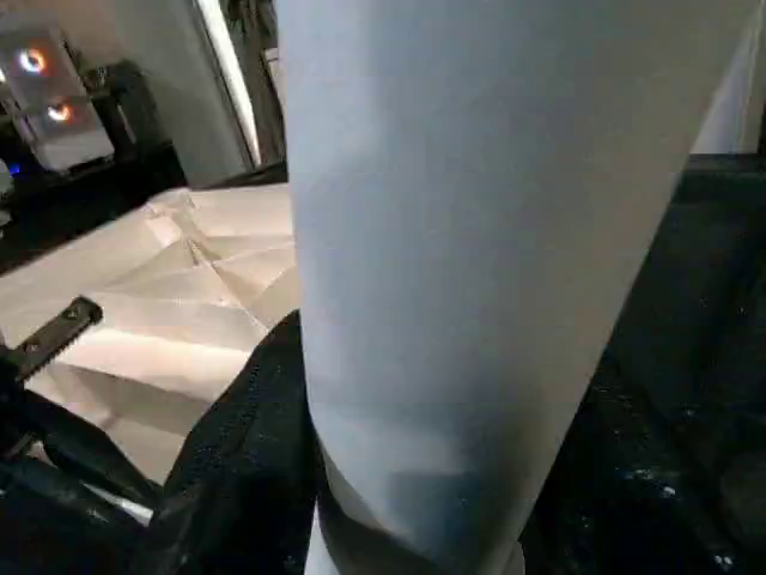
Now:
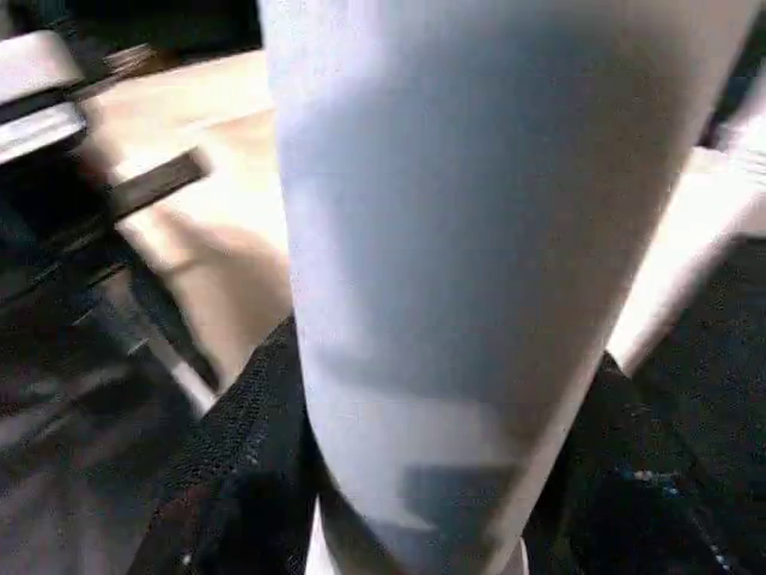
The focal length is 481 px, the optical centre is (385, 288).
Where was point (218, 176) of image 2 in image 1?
[128, 326]
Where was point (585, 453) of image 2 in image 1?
on the gripper
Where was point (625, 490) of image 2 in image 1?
on the gripper
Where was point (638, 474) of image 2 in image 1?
on the gripper
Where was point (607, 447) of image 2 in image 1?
on the gripper
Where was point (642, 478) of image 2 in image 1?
on the gripper
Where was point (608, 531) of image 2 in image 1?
on the gripper
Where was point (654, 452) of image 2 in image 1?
on the gripper
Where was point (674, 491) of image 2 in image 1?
on the gripper
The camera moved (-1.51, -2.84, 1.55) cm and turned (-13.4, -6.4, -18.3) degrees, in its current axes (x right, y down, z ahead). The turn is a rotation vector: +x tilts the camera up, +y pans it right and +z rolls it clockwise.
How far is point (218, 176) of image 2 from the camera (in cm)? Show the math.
Match in image 1: (128, 326)
Lens distortion: small
Without the rotation = (128, 326) rotated by (13.4, 6.4, 18.3) degrees = (206, 143)
Disparity in y = 143 - 176 = -33 px
Pixels from centre = 143 - 288 = -145 px
Depth = (focal length × move down - pixels from centre × move ahead) / disparity = (481 × (-2.84) - (-145) × 1.55) / (-33) = (-1366.04 - (-224.75)) / (-33) = -1141.29 / (-33) = 34.6 cm
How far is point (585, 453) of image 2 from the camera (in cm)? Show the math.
Match in image 1: it moves with the camera, so can't triangulate
Depth by eye ≈ 7.0 cm
